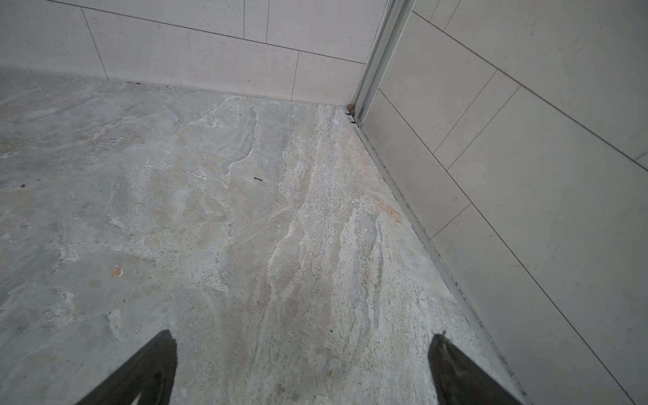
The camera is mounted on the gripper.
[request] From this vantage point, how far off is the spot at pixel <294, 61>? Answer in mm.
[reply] It's roughly 418 mm from the lens.
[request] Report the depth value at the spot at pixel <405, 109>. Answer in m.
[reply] Roughly 0.396 m from the viewpoint.
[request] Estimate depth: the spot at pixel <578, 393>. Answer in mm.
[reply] The camera is 216 mm from the spot at pixel <578, 393>.
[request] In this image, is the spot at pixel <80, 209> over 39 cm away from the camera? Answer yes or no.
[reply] no
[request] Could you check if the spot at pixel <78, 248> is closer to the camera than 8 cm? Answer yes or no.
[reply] no
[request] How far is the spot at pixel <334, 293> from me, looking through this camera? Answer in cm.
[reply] Looks like 23.0 cm.
